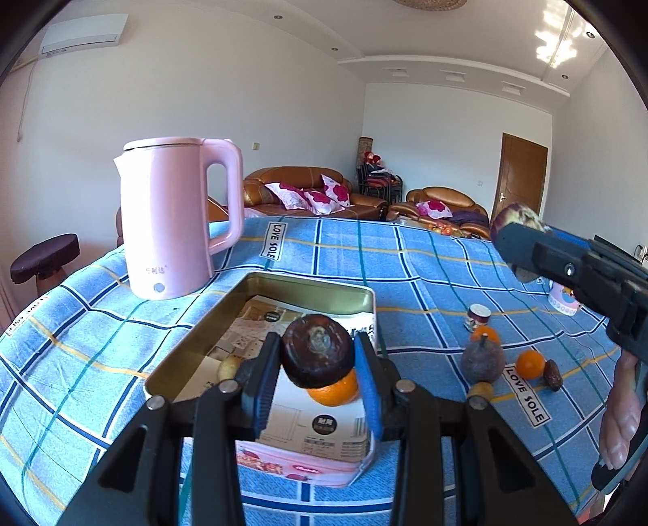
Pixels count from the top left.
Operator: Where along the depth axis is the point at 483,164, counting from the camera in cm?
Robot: 313
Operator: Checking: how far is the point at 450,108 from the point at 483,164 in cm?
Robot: 113
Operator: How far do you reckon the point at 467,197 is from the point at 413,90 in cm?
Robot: 220
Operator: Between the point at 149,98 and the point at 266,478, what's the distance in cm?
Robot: 247
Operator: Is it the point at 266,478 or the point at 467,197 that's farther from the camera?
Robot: point at 467,197
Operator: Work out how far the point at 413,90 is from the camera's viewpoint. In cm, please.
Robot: 327
